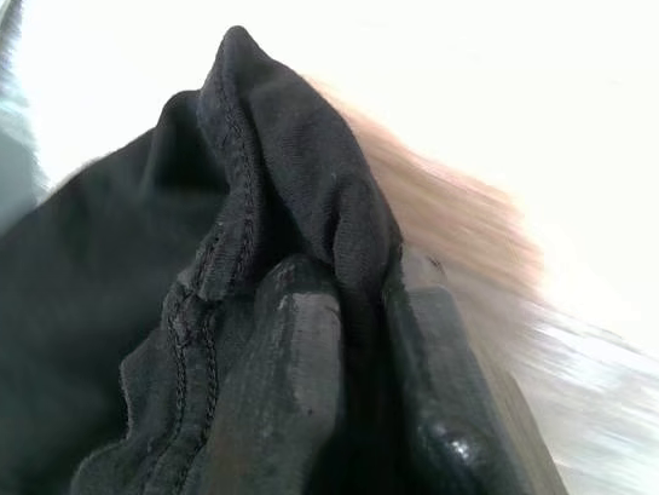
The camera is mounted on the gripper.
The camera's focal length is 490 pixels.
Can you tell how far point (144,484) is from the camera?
Around 3.3 inches

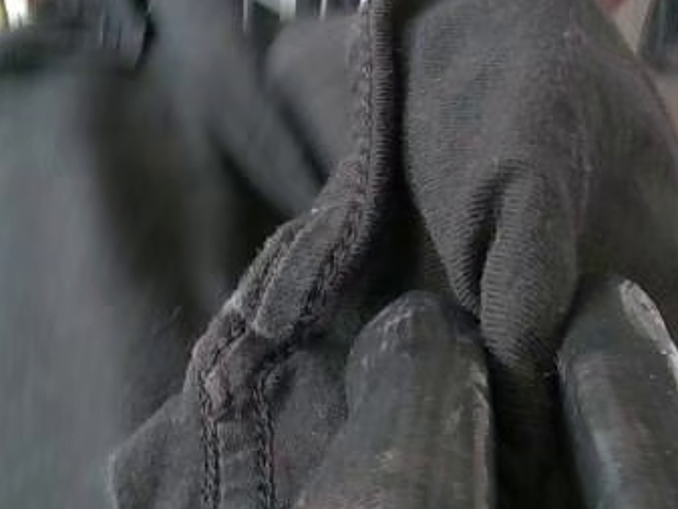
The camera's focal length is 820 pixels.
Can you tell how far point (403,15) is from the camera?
Around 4.4 inches

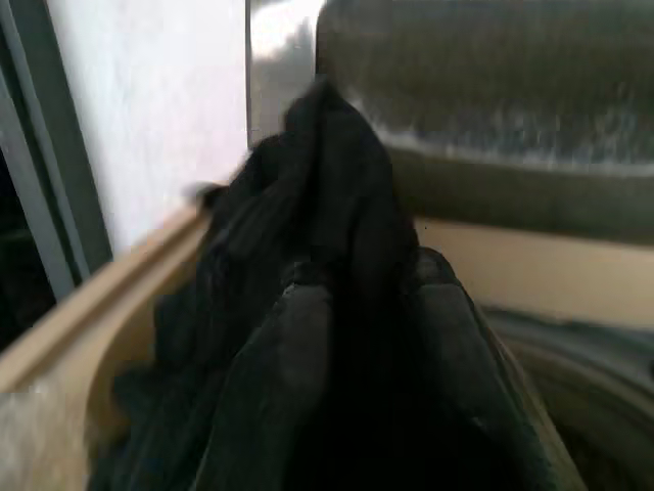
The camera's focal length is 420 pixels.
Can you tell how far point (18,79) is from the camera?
Around 20.1 inches

